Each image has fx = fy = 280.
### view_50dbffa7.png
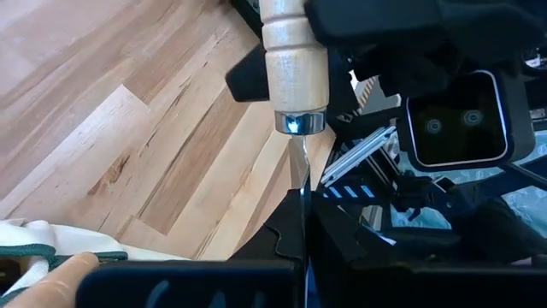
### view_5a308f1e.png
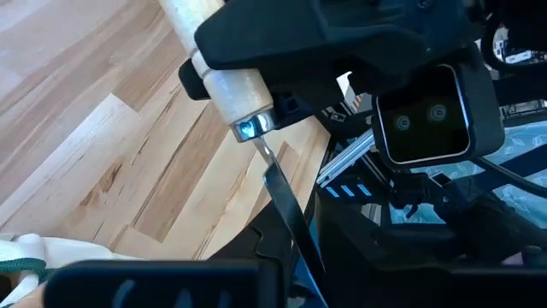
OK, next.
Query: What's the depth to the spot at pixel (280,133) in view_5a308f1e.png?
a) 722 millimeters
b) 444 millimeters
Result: b
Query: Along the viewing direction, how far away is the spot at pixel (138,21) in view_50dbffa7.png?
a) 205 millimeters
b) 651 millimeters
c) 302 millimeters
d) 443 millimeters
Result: c
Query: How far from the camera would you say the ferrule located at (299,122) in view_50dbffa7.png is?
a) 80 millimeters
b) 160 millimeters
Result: a
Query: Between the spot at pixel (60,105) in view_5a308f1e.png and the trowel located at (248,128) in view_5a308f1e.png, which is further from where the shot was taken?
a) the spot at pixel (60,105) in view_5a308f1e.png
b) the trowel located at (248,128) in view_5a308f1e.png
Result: a
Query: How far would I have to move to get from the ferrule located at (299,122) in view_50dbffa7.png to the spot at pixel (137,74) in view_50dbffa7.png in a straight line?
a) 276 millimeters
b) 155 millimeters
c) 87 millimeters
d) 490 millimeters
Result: a
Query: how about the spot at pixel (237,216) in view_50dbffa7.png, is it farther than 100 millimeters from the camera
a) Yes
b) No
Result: a
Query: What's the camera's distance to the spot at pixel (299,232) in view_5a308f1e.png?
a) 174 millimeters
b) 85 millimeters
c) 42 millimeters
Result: b
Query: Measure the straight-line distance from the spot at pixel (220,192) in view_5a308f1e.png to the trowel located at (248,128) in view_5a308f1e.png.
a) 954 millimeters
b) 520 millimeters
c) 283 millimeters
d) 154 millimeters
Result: c
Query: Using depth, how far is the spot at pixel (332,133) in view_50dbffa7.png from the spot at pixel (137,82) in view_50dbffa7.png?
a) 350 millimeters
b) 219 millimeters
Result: a
